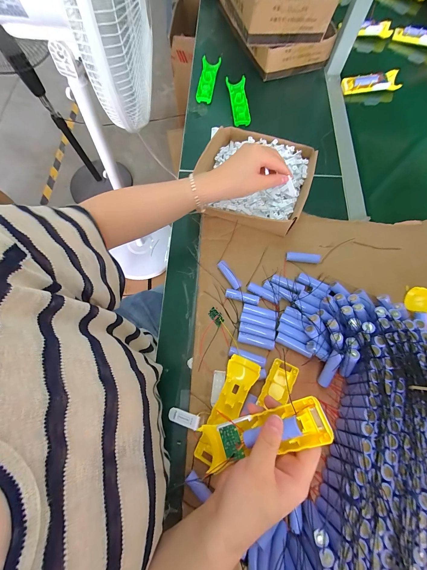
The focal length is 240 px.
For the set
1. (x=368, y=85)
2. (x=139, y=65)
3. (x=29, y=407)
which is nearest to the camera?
(x=29, y=407)

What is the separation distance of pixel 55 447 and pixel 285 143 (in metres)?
0.634

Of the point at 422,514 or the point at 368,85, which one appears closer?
the point at 422,514

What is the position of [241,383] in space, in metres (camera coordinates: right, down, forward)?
(0.046, 0.162, 0.391)

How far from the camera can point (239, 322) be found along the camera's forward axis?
444 mm

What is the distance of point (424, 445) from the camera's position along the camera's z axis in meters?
0.319

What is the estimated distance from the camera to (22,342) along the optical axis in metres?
0.194

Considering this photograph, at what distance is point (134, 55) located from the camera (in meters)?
0.432

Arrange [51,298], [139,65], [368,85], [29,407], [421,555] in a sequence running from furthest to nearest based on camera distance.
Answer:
1. [368,85]
2. [139,65]
3. [421,555]
4. [51,298]
5. [29,407]

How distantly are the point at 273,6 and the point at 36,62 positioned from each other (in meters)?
0.752

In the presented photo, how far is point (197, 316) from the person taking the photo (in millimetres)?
463

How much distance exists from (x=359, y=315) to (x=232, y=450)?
28.9 cm

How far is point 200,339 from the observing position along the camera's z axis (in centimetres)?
44.3

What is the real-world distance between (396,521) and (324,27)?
96.9 cm

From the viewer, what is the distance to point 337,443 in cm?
36.5

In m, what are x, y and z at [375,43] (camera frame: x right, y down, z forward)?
(0.541, -0.804, 0.787)

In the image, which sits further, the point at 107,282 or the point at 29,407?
the point at 107,282

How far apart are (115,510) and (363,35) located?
128.3 centimetres

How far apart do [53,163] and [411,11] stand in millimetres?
1871

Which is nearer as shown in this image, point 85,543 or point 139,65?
point 85,543

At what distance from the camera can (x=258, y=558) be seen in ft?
1.002

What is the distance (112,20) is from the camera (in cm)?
43.0

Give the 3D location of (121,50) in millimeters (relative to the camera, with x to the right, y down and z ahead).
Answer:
(-173, -442, 445)
